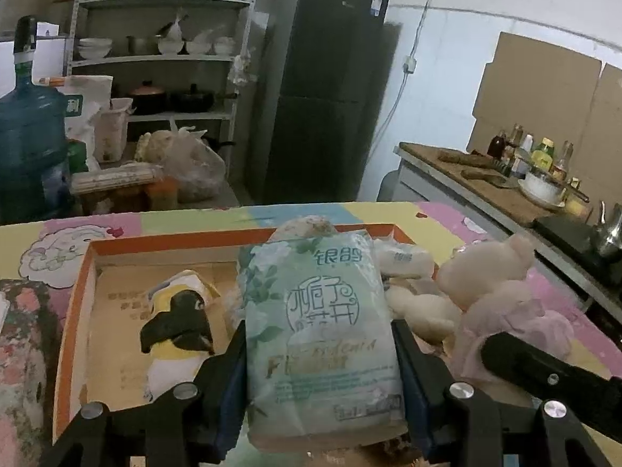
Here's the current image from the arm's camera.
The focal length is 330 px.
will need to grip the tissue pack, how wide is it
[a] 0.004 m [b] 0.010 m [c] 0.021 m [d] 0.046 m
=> d
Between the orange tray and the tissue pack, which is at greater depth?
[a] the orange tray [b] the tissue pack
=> a
